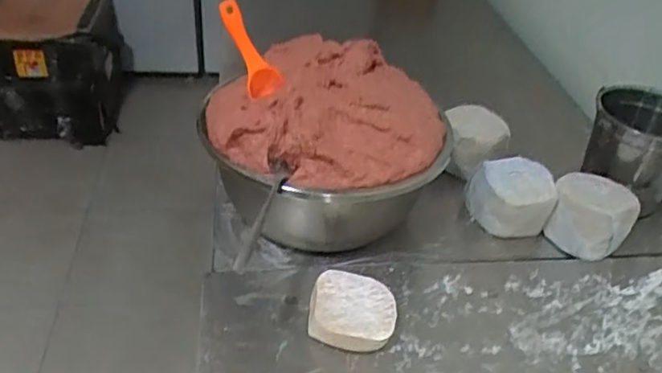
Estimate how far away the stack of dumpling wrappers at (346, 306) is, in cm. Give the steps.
Opposite edges: (309, 310), (397, 310)
Real size ≈ 8.8 cm
Apparent size = 397 - 309 = 88 px
Focal length ≈ 610 px
Distance = focal length * real size / apparent size = 610 * 8.8 / 88 = 61.0 cm
